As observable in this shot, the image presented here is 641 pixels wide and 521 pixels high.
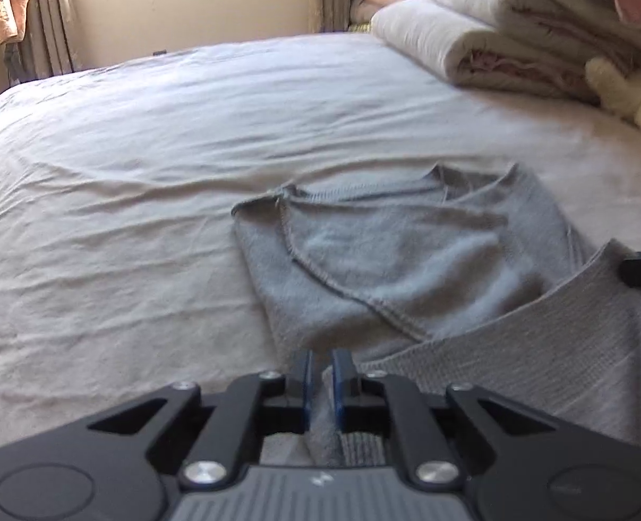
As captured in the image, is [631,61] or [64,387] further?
[631,61]

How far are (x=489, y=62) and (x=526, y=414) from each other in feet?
2.504

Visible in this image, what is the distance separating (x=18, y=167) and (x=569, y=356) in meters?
0.741

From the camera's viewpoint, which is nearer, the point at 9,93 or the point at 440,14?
the point at 440,14

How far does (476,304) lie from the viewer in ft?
0.771

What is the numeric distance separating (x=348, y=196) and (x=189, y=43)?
7.361 feet

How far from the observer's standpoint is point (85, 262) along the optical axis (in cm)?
30.1

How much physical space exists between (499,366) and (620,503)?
0.150 m

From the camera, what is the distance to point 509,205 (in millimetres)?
338

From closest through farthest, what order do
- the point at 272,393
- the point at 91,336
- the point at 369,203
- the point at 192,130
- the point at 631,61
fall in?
the point at 272,393 < the point at 91,336 < the point at 369,203 < the point at 192,130 < the point at 631,61

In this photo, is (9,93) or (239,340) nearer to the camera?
(239,340)

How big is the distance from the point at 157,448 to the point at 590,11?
33.07 inches

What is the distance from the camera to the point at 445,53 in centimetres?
65.1

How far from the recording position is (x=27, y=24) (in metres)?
1.511

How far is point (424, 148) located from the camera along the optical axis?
17.68 inches

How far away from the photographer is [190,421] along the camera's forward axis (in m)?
0.083

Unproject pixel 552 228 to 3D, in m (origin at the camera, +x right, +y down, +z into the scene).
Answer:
(0.199, -0.028, 0.299)

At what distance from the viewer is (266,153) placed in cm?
44.5

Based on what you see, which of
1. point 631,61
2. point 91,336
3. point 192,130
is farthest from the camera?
point 631,61

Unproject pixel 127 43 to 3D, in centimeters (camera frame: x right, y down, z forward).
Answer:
(-117.3, -131.4, 194.2)

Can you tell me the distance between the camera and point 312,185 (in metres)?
0.385

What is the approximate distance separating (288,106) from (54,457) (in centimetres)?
60.5

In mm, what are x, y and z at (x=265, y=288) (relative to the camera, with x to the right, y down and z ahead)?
(-35, 18, 254)
